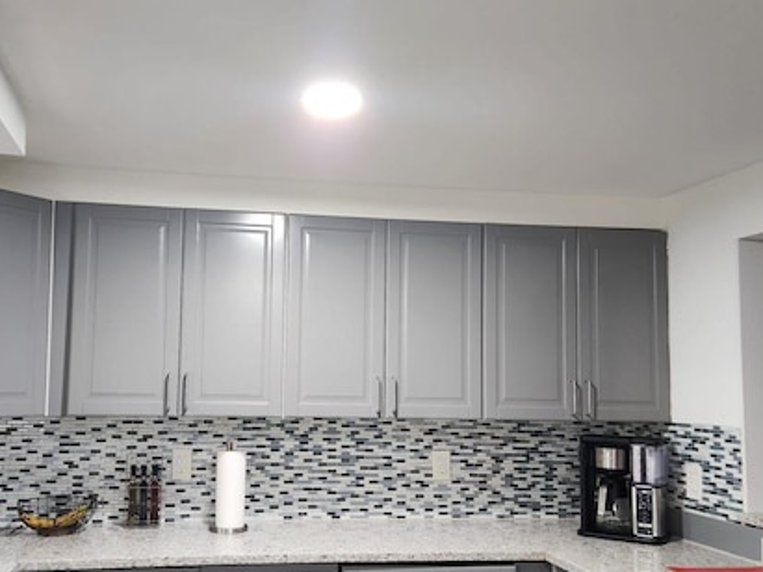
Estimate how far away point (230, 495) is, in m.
2.89
